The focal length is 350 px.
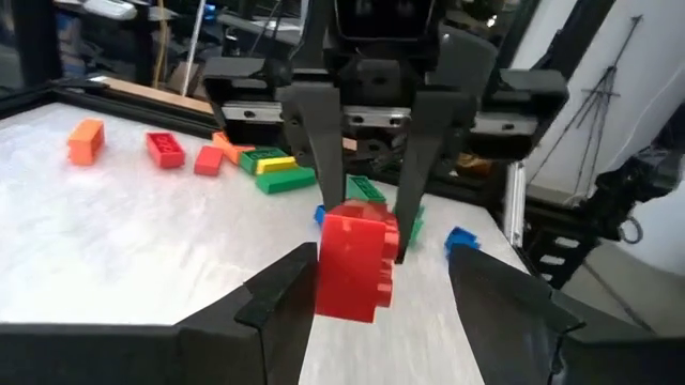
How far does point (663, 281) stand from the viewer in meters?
2.230

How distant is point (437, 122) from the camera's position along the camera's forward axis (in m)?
0.159

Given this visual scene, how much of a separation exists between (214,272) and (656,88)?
3153 millimetres

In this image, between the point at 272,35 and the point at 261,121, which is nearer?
the point at 261,121

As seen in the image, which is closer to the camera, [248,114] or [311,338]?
[248,114]

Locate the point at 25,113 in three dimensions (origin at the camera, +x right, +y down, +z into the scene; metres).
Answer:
(-0.430, -0.110, 0.461)

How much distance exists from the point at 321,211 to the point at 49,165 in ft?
1.011

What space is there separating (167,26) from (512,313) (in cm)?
233.6

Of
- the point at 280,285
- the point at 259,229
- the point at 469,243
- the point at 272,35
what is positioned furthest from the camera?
the point at 272,35

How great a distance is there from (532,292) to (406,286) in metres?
0.314

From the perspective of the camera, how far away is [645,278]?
7.229 ft

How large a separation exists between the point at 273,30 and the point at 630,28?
8.791ft

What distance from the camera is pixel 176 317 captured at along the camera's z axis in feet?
0.876

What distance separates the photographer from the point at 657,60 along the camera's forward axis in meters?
2.307

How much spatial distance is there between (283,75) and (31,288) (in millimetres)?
250

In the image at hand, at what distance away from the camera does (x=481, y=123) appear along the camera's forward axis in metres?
0.186

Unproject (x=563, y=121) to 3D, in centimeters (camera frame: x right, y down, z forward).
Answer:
(172.2, -58.9, 271.6)

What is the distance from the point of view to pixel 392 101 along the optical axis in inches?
7.26

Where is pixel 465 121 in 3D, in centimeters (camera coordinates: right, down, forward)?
(5.7, -3.6, 16.5)

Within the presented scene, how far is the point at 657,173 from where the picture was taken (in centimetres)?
55.9

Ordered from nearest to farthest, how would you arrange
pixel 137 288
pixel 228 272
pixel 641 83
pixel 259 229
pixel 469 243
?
pixel 137 288, pixel 228 272, pixel 259 229, pixel 469 243, pixel 641 83

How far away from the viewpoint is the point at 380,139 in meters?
0.205
